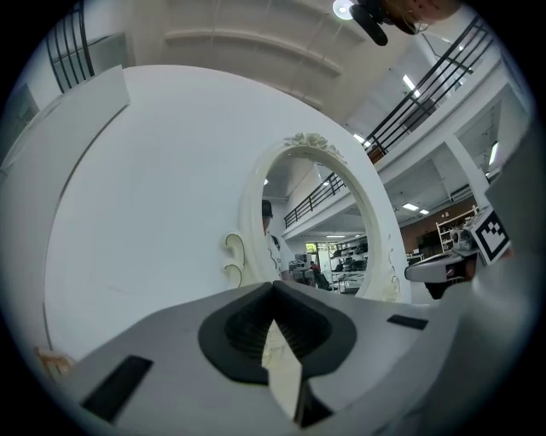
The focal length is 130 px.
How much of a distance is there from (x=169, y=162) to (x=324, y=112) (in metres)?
5.370

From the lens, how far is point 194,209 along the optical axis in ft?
0.906

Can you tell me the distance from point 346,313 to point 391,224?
78.6 cm

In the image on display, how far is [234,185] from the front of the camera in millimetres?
325

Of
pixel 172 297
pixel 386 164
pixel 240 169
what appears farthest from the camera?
pixel 386 164

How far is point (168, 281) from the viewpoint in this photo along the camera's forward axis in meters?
0.205

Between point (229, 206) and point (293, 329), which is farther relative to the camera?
point (229, 206)

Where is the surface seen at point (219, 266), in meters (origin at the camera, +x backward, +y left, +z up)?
(-0.242, 0.107, -0.103)

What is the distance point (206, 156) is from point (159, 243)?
271 mm

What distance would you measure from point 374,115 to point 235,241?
5.995 meters

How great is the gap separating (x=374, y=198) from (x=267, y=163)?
0.590m

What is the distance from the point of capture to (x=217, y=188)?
0.312m

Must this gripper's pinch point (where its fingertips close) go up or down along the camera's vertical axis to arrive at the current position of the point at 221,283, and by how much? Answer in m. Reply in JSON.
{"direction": "down", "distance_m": 0.084}

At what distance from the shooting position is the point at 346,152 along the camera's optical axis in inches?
25.63

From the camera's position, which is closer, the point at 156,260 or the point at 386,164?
the point at 156,260

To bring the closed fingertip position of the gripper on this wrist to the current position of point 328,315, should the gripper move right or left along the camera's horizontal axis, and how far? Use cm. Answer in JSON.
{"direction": "right", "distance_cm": 2.1}

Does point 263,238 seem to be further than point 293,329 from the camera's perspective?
Yes

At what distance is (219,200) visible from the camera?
30.1 cm

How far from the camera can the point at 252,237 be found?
264 millimetres

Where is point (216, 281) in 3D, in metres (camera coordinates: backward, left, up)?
(-0.233, 0.113, -0.133)

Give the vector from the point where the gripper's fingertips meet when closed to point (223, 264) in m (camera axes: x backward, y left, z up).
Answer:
(-0.128, 0.103, -0.043)

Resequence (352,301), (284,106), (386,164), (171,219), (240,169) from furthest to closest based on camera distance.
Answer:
(386,164), (284,106), (240,169), (171,219), (352,301)

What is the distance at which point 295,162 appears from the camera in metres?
0.471

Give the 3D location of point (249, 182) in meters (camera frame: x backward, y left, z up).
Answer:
(-0.313, 0.056, 0.084)

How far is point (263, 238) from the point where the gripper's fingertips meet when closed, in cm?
16.5

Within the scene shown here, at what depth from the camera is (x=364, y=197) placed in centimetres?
47.5

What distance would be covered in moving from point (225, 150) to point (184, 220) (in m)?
0.250
